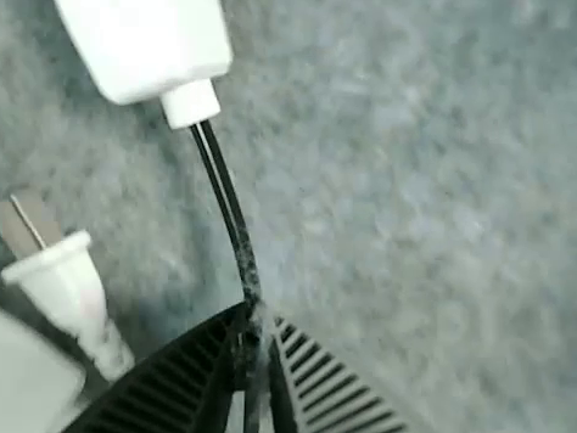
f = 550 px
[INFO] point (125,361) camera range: 14.2 centimetres
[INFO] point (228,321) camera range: 12.1 centimetres
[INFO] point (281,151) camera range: 13.0 centimetres
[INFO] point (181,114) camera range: 10.6 centimetres
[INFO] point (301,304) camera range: 14.3 centimetres
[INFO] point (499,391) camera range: 15.0 centimetres
